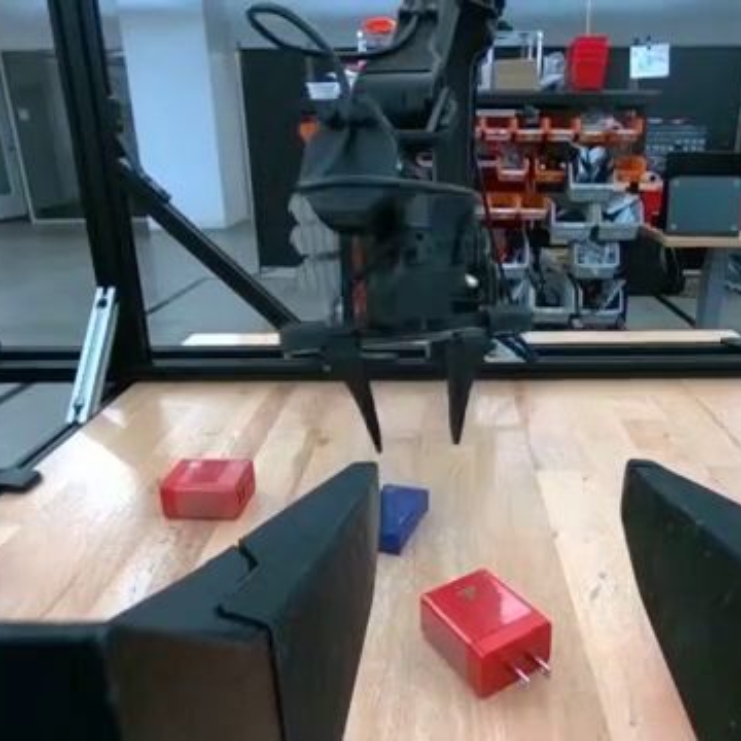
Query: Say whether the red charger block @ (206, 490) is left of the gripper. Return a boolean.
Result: True
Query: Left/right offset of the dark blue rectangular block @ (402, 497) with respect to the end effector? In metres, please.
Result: Left: 0.035 m
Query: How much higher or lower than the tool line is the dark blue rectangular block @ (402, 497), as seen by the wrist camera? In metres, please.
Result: Down: 0.193 m
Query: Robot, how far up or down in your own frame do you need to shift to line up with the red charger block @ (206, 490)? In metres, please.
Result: Down: 0.191 m
